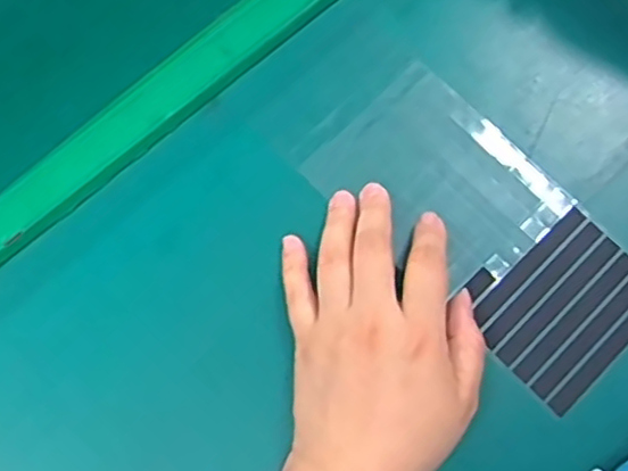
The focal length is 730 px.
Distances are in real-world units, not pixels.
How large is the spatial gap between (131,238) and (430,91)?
188 millimetres

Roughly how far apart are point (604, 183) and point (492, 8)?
0.401 feet

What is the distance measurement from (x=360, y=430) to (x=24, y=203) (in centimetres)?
21.0

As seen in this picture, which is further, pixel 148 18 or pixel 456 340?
pixel 148 18

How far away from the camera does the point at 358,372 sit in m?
0.343

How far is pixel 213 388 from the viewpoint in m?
0.398

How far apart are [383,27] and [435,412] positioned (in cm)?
22.4

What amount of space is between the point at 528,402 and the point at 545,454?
1.05 inches

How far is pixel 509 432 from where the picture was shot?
0.377m

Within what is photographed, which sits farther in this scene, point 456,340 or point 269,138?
point 269,138

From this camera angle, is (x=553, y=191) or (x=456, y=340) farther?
(x=553, y=191)

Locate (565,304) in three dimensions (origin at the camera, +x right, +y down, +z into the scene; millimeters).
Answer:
(136, 37, 395)

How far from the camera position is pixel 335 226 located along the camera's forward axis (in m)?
0.385

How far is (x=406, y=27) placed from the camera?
0.432 metres

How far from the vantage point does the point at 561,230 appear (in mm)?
401

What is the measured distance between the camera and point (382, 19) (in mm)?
434

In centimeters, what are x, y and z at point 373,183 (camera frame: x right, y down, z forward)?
(3.3, -2.8, 40.1)

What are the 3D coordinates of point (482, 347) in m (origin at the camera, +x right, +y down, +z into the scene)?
(0.085, 0.056, 0.369)

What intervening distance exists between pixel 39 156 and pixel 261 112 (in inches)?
4.87

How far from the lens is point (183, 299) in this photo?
40.3cm

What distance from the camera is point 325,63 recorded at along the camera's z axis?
42.4 centimetres
